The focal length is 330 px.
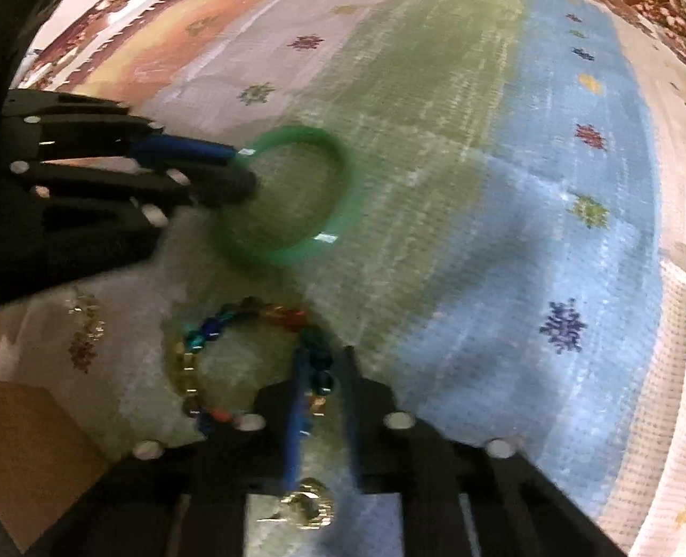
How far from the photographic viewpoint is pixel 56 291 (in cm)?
13.7

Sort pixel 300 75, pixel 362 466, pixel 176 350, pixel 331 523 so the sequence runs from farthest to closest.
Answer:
pixel 300 75
pixel 176 350
pixel 331 523
pixel 362 466

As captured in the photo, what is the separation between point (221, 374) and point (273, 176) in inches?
3.61

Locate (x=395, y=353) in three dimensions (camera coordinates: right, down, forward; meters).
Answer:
(0.019, 0.027, 0.115)

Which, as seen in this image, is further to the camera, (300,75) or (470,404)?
(300,75)

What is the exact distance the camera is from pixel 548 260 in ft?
0.391

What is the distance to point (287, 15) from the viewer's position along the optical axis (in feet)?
0.667

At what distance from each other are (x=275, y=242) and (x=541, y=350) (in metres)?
0.117

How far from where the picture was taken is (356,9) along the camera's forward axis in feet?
0.645

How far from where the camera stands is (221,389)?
0.384 feet

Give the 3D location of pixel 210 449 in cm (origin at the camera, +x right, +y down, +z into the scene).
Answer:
(-3.1, 4.0, 6.5)

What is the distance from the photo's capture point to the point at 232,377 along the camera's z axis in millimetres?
118

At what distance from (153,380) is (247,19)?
284mm

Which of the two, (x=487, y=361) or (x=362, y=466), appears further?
(x=487, y=361)

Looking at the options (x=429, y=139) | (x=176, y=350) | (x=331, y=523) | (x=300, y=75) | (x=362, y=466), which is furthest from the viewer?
(x=300, y=75)

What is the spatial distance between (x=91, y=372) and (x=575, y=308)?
0.734 feet

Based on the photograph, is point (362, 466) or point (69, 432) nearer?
point (362, 466)

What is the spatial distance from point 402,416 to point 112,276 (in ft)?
0.495

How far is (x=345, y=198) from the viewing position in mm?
138

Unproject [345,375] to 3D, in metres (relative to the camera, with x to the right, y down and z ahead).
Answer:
(0.001, 0.031, 0.102)

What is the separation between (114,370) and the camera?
121 millimetres

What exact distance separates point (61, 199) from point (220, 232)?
8.0 cm

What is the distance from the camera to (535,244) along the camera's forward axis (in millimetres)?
122
